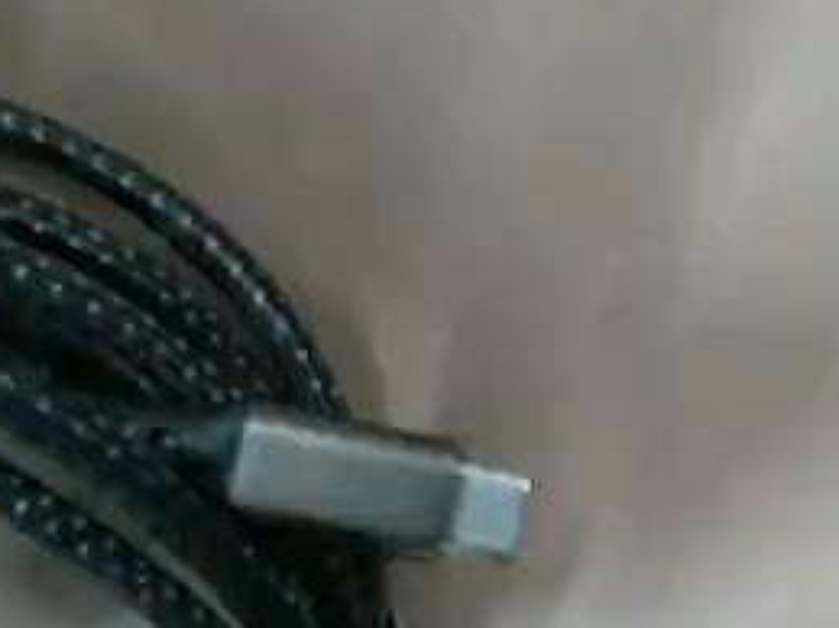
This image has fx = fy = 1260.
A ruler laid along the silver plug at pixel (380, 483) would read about 3 centimetres.
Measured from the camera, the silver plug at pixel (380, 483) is 11 centimetres away.
